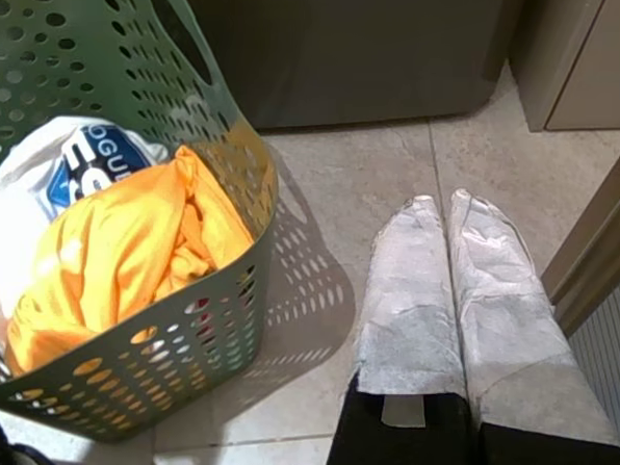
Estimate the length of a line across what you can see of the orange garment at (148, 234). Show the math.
True size: about 21.5 cm
Edge pixels: (11, 310), (225, 192)
Size in the image = sqrt((225 - 11)^2 + (310 - 192)^2) = 244 px
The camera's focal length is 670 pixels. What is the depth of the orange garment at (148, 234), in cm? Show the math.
Distance = focal length * true size / size in the image = 670 * 21.5 / 244 = 59.0 cm
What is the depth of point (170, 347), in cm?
49.5
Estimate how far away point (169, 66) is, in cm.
58.3
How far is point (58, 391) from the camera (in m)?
0.440
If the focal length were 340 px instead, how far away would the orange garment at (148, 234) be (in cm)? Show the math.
Distance = focal length * true size / size in the image = 340 * 21.5 / 244 = 30.0 cm
